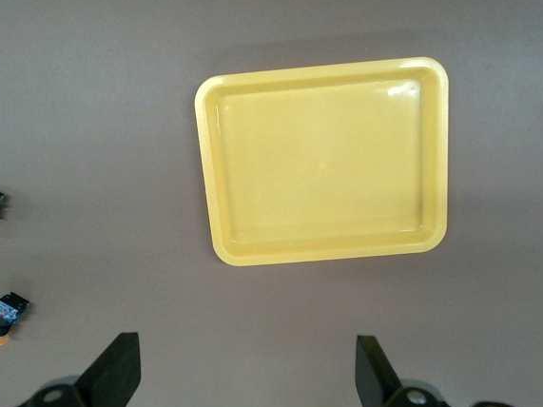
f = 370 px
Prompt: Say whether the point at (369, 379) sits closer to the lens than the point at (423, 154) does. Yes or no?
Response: Yes.

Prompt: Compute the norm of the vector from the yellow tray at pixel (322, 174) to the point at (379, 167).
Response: 8.2 cm.

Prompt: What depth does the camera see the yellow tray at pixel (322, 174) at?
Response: 52.9 cm.

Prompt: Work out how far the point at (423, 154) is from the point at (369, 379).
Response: 44.7 cm.

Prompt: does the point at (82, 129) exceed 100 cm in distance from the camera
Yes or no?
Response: No.

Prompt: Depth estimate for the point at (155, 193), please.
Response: 54.4 cm.

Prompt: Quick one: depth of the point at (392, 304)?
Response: 56.3 cm.

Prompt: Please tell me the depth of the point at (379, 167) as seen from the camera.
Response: 52.3 cm.

